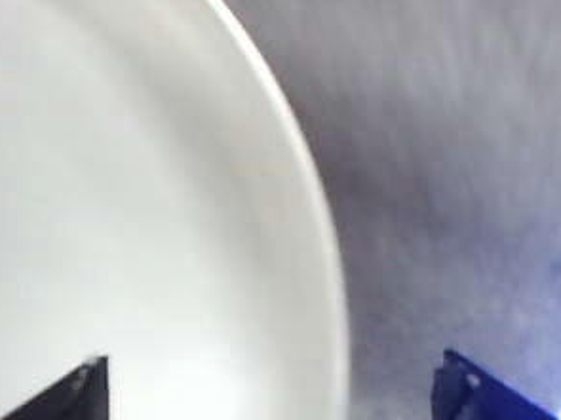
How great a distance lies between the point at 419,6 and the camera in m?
0.18

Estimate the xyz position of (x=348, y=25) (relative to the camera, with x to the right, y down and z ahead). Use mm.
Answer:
(15, -40, 187)

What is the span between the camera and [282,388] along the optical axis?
0.585ft

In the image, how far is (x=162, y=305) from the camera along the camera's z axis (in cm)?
18.5

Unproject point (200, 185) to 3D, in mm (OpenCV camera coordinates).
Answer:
(-17, -5, 178)

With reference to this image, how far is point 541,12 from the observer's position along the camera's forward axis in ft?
0.60

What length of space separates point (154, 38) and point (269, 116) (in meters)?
0.03

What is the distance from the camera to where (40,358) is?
187mm

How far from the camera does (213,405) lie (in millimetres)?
185

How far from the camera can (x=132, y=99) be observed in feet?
0.58

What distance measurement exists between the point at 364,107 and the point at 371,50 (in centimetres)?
1.2

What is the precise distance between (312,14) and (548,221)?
0.222 feet

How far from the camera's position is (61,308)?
18.6cm

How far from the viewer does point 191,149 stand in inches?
6.95

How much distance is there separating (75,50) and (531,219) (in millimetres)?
103

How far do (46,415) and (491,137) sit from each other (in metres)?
0.12

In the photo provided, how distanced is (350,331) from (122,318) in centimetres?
5.0

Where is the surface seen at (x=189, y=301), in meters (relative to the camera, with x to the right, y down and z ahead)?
(-0.019, 0.020, 0.184)
